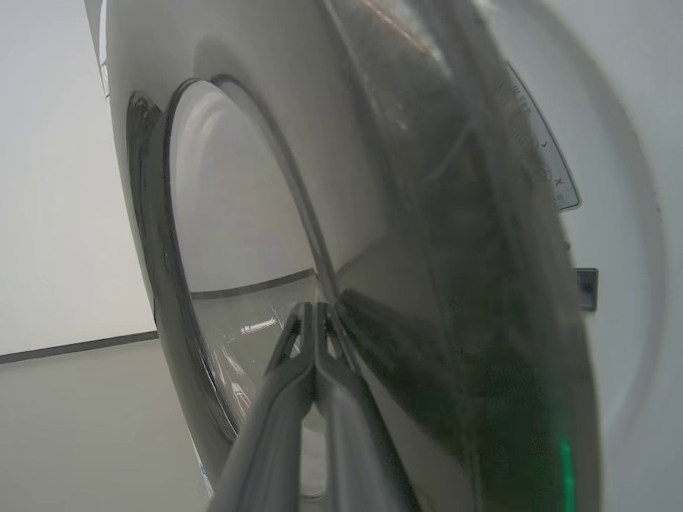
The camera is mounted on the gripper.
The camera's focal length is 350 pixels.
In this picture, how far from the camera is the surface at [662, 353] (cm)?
Estimated at 14.2 centimeters.
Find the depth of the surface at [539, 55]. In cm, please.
About 14.1 centimeters.
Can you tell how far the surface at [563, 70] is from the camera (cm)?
The surface at [563, 70] sits about 13.7 centimeters away.
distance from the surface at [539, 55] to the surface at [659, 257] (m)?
Around 0.088 meters, point to point.
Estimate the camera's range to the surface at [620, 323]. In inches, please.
It's 6.1 inches away.
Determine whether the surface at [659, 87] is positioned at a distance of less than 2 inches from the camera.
nope
